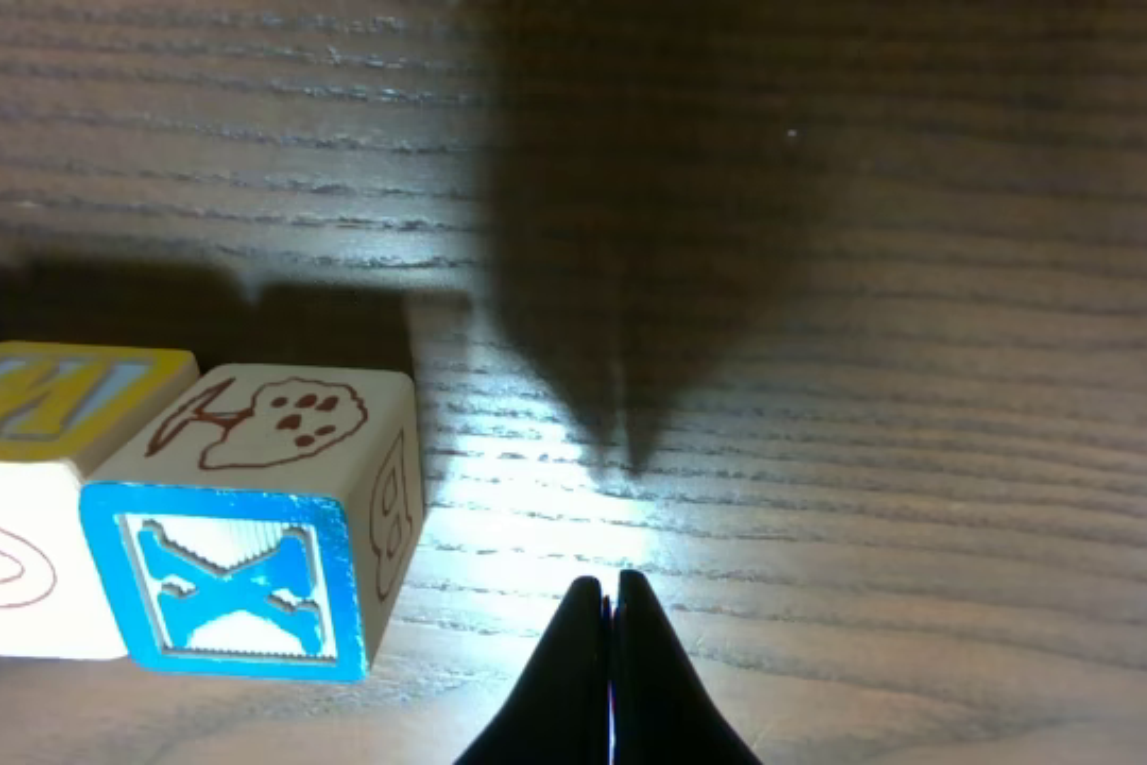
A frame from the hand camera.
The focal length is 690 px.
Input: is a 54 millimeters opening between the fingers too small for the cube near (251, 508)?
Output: no
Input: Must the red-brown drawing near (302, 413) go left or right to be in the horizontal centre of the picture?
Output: right
